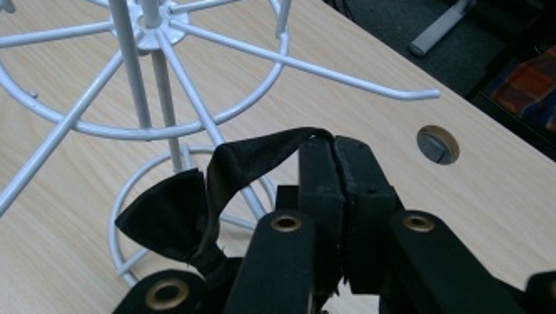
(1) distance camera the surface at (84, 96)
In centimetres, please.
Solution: Somewhere near 11 centimetres.
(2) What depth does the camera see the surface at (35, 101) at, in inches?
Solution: 4 inches, roughly.
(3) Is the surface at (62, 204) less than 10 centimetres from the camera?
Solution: No
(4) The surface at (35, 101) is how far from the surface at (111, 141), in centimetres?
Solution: I'd say 23 centimetres.
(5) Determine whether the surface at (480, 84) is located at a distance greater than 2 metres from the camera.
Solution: No
